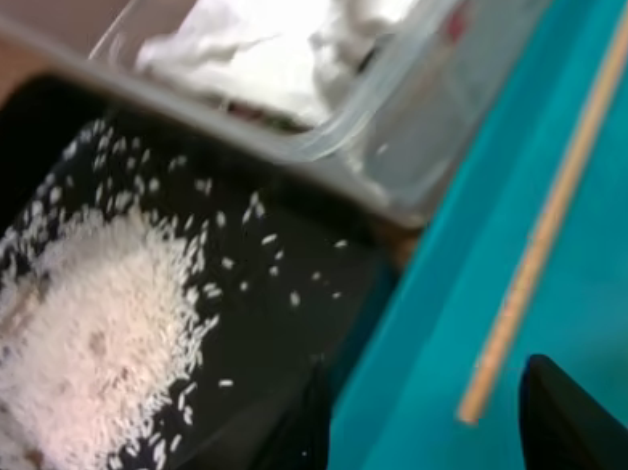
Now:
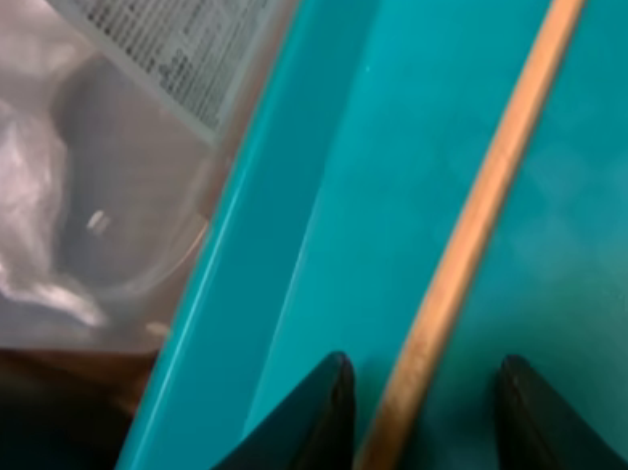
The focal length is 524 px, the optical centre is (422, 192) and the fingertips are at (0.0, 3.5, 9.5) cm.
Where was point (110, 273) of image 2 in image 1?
[394, 182]
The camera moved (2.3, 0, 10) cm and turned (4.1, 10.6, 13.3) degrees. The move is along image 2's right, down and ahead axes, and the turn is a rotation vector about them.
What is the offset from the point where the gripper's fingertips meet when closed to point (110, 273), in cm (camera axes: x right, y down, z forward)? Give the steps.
In image 1: (394, 182)
Lens distortion: small
Corrected for the turn = (394, 182) rotated by (-4.1, -10.6, -13.3) degrees = (298, 238)
Disparity in x = 298 − 110 = 188 px
Pixels from centre = 298 − 422 = -124 px
Depth = (focal length × move right − pixels from centre × move ahead) / disparity = (524 × 2.3 − (-124) × 10) / 188 = (1205.2 − (-1240)) / 188 = 2445.2 / 188 = 13.0 cm
Right of the camera = (x − centre x) × depth / focal length = (110 − 422) × 13.0 / 524 = -7.7 cm
Down from the camera = (y − centre y) × depth / focal length = (273 − 192) × 13.0 / 524 = 2.0 cm
Offset = (right, down, depth) − fingertips = (-7.7, 2.0, 13.0) − (0.0, 3.5, 9.5) = (-7.7, -1.5, 3.5) cm
Between the fingers? no
